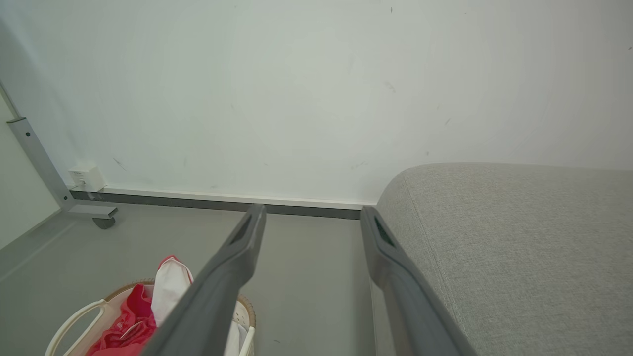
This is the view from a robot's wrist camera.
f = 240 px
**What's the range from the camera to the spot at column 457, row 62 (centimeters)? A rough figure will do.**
Approximately 56 centimeters.

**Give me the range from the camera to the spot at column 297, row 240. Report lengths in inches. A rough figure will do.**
Around 30 inches.

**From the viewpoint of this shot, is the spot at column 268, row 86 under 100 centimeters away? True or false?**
True

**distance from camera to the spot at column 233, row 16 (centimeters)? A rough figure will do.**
Maybe 56 centimeters.

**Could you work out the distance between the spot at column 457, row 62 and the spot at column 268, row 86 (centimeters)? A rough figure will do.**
Straight line: 47 centimeters.

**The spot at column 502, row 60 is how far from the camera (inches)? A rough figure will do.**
Depth: 21 inches.

